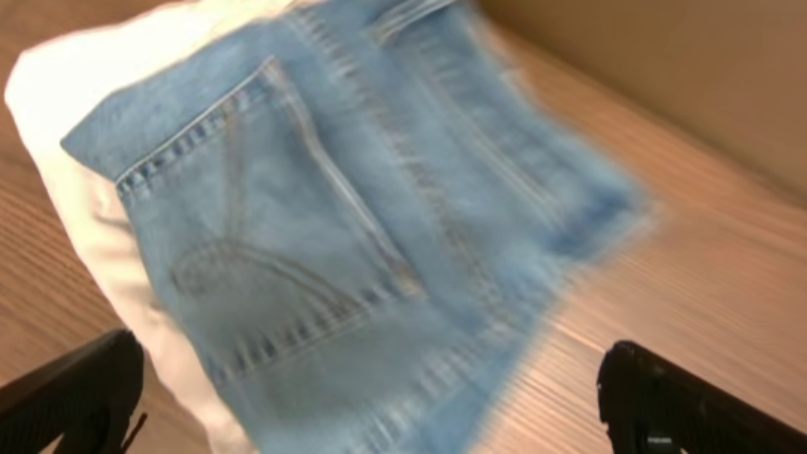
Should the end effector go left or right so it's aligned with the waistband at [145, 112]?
left

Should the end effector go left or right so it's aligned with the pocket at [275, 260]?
left

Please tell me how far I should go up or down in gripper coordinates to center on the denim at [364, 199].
The up/down move of the end effector in its own frame that lines it up with the denim at [364, 199] is 44 mm down.

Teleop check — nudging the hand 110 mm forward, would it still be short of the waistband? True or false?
True

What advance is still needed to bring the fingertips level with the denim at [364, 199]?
It's 151 mm.

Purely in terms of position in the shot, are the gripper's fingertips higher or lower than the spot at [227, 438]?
In the shot, the gripper's fingertips appear higher than the spot at [227, 438].

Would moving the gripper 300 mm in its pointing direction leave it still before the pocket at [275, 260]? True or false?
False

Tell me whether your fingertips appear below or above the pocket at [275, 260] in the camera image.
In the camera image, the fingertips are below the pocket at [275, 260].

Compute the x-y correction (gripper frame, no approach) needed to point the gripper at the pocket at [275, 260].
To center the pocket at [275, 260] on the tool axis, the gripper moves 50 mm to the left and 69 mm down.

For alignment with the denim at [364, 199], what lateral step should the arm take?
5 mm to the left to line up with the denim at [364, 199].

